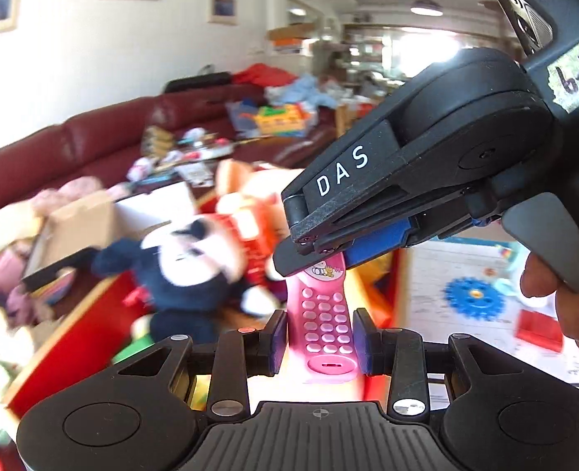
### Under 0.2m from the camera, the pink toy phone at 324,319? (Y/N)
Y

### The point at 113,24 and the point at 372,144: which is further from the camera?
the point at 113,24

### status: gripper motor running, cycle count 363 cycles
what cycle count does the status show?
363 cycles

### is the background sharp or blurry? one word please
blurry

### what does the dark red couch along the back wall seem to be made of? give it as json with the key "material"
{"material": "leather or faux leather"}

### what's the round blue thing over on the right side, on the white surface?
it looks like a blue toy gear with a toothed edge.

